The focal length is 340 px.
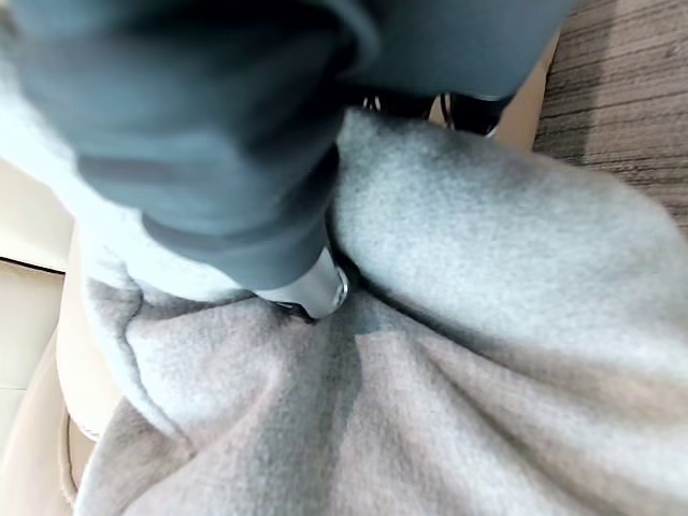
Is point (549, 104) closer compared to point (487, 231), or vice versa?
point (487, 231)

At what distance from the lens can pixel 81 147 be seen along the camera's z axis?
0.048 meters

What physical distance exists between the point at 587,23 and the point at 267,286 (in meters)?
0.505

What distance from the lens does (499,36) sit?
61mm

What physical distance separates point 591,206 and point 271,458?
9.1 centimetres

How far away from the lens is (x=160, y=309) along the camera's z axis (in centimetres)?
9.8

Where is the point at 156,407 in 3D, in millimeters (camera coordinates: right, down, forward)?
(-46, 36, 91)

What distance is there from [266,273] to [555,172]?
6.9 centimetres

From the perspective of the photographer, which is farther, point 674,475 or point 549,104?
point 549,104

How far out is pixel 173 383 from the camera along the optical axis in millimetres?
89

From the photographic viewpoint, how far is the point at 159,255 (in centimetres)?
8.3

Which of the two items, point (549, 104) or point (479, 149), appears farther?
point (549, 104)

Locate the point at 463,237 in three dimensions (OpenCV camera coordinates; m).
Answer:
(0.031, -0.008, 0.077)

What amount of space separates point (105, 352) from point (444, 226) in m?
0.095

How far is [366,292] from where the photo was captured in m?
0.095

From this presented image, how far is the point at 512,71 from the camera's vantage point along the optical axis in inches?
2.76

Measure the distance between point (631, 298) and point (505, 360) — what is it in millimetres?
31

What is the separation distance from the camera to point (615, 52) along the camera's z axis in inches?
13.57

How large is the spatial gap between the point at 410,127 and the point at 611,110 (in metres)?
0.391

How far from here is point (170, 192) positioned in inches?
2.02

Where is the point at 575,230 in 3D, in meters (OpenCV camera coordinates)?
(0.056, -0.010, 0.077)
